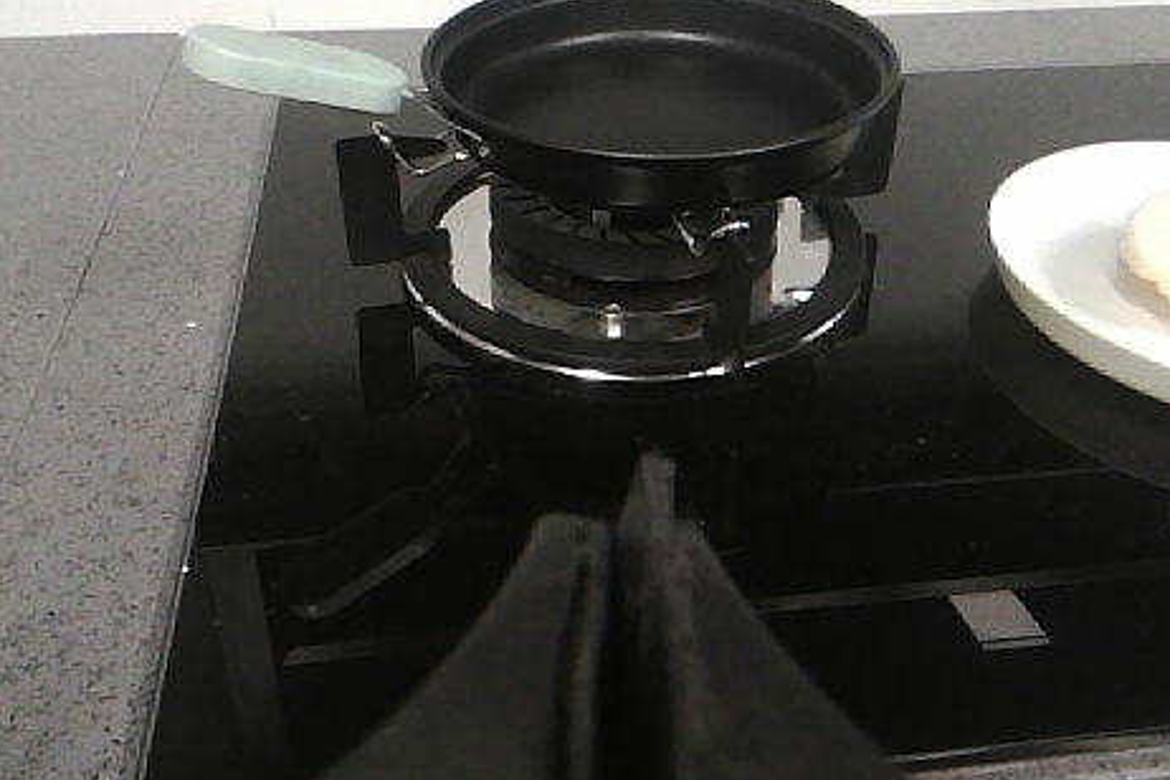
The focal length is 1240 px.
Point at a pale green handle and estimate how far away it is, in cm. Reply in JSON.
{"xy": [277, 64], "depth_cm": 29.2}
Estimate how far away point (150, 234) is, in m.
0.501
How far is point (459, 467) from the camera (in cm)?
37.8
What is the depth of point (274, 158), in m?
0.558
